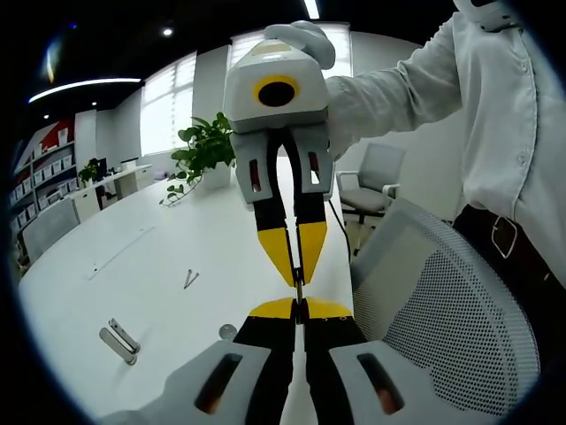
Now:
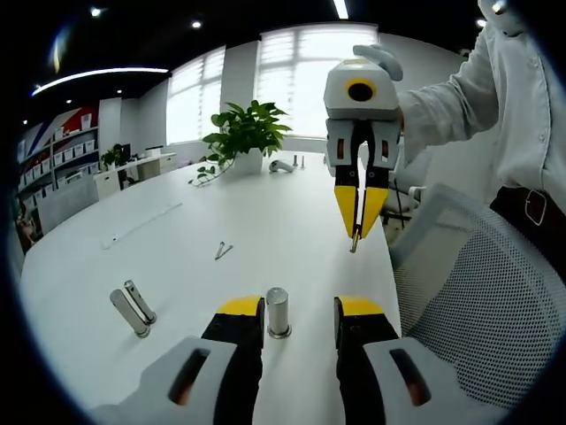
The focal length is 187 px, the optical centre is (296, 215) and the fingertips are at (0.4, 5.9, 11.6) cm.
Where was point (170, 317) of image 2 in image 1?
[152, 345]
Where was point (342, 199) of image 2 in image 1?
[271, 246]
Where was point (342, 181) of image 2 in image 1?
[265, 222]
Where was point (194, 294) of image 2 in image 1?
[169, 323]
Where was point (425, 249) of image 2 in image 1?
[387, 268]
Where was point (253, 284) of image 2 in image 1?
[219, 312]
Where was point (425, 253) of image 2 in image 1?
[385, 272]
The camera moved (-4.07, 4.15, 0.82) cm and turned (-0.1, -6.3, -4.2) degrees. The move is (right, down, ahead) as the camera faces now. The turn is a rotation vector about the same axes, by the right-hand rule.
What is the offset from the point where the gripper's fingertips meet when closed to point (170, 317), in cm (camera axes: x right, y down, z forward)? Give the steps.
In image 1: (152, 345)
Lens distortion: too large to triangulate
Depth by eye ~ 16.7 cm
Right of the camera ~ -15.7 cm
Down from the camera ~ 12.7 cm
Offset = (right, down, depth) - fingertips = (-15.7, 12.7, 16.7) - (0.4, 5.9, 11.6) = (-16.1, 6.8, 5.1) cm
If I closed now, would that point be between the fingertips? no
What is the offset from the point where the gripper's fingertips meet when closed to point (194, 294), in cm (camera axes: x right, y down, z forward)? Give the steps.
In image 1: (169, 323)
Lens distortion: too large to triangulate
Depth by eye ~ 21.0 cm
Right of the camera ~ -13.9 cm
Down from the camera ~ 10.7 cm
Offset = (right, down, depth) - fingertips = (-13.9, 10.7, 21.0) - (0.4, 5.9, 11.6) = (-14.3, 4.8, 9.4) cm
If I closed now, would that point be between the fingertips? no
